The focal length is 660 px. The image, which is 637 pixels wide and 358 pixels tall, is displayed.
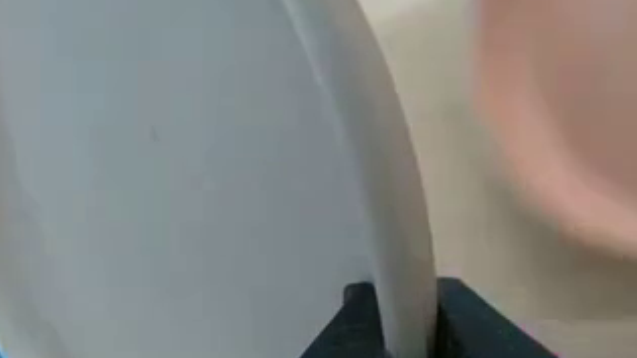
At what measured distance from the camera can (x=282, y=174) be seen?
0.128 meters

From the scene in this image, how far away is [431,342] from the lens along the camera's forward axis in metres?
0.085

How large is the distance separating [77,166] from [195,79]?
2.80 inches

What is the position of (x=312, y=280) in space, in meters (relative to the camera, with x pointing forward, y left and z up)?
(0.127, 0.001, -0.020)

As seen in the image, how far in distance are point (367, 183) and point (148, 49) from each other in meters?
0.094

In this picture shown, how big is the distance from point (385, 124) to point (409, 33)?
0.248 m

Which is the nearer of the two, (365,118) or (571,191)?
(365,118)

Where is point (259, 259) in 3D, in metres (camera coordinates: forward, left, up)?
(0.141, 0.012, -0.018)

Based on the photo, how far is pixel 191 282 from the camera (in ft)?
0.546

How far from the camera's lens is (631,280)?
211mm

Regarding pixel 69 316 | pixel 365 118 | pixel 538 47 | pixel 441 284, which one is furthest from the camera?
pixel 538 47

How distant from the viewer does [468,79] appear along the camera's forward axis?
28.2cm

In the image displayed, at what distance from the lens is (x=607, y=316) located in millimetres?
214

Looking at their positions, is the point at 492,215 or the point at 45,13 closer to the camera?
the point at 45,13

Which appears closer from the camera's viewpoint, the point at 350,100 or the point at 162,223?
the point at 350,100

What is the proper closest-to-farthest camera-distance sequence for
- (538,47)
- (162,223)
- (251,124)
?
(251,124), (162,223), (538,47)

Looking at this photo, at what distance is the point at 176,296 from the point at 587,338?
13.9 centimetres

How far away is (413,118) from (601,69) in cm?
9.2

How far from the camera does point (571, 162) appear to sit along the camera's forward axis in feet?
0.740

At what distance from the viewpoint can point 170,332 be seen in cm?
17.7

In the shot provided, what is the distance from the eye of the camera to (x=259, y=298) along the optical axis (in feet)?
0.474

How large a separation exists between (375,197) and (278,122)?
1.96 inches

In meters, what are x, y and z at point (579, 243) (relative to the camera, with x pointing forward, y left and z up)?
(0.228, -0.093, -0.023)
